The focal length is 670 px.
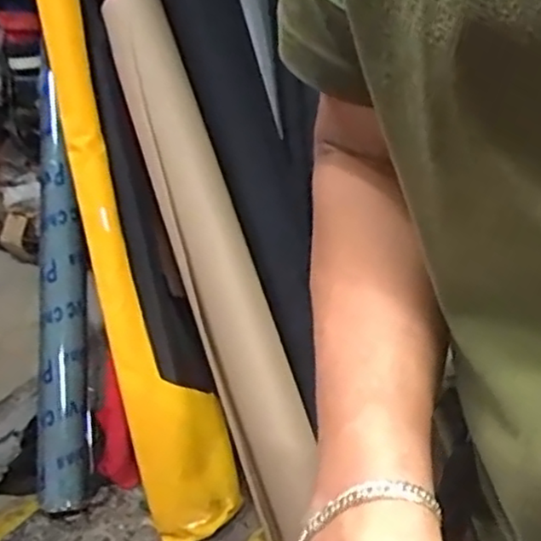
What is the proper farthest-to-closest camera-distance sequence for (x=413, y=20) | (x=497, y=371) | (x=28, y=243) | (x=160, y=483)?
(x=28, y=243) → (x=160, y=483) → (x=497, y=371) → (x=413, y=20)

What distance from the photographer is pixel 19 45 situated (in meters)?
2.192

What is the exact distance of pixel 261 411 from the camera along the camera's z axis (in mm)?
1585

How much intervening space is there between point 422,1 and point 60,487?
5.613 ft

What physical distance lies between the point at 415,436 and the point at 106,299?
1.361 m

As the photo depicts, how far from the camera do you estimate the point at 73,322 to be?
1795 mm

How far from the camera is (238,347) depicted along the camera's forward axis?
1596mm

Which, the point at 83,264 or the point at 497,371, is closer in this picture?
the point at 497,371

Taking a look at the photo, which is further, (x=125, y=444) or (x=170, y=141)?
(x=125, y=444)

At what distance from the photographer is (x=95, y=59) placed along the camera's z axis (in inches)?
63.69

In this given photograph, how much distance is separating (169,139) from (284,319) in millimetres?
480

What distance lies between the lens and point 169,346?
5.501ft

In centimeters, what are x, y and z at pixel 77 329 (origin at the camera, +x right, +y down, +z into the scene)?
(-49.0, 16.2, 179.8)

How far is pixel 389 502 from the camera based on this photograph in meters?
0.242

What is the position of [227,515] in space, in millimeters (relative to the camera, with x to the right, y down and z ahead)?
(-102, 600, 1600)

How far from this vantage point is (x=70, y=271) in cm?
181.0

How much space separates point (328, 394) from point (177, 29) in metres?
1.505

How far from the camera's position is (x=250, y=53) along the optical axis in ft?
5.624

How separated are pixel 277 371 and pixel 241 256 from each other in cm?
29.2

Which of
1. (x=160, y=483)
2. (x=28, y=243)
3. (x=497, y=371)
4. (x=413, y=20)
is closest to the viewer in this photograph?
(x=413, y=20)

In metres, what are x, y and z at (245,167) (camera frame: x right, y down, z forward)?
(-0.051, -0.238, 1.676)

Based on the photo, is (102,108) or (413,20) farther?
(102,108)

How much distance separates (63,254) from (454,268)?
165.3cm
